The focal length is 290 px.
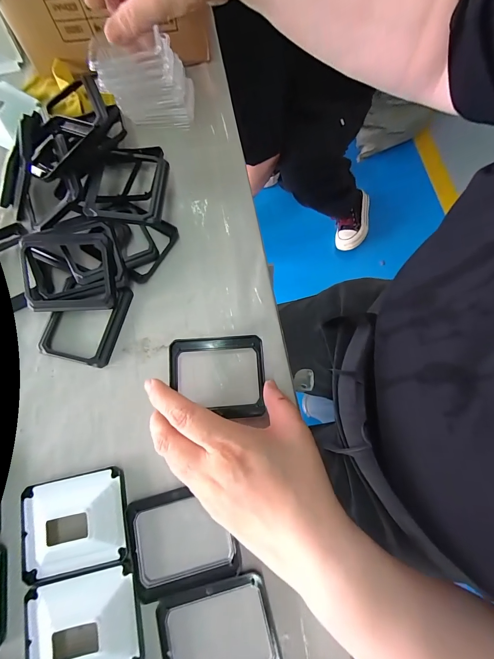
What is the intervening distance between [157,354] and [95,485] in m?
0.115

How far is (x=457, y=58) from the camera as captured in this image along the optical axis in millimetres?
236

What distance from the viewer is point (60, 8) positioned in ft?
0.941

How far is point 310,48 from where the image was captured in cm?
25.8

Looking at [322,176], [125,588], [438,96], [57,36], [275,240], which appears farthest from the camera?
[275,240]

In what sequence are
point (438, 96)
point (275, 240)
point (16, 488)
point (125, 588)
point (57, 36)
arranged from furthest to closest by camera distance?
1. point (275, 240)
2. point (57, 36)
3. point (438, 96)
4. point (16, 488)
5. point (125, 588)

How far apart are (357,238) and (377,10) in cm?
88.2

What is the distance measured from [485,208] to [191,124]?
11.74 inches

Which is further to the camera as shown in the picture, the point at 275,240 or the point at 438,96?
the point at 275,240

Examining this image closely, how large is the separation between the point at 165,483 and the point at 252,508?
9.8 centimetres

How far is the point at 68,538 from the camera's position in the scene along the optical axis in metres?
0.220

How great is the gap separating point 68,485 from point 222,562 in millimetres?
135

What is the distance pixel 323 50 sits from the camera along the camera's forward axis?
25.8cm

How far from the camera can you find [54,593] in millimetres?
215

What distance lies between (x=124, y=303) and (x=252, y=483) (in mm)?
196

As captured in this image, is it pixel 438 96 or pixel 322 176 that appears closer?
pixel 438 96

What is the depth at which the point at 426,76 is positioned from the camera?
25.6cm

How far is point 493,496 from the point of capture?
0.514 ft

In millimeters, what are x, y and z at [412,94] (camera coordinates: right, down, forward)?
(153, -217, 272)

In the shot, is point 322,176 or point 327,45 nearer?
point 327,45

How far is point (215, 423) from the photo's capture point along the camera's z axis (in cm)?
19.0

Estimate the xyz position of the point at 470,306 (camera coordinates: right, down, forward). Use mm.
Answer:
(128, -13, 168)

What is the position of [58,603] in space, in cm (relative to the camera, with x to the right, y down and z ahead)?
(-13.6, 19.7, 21.2)
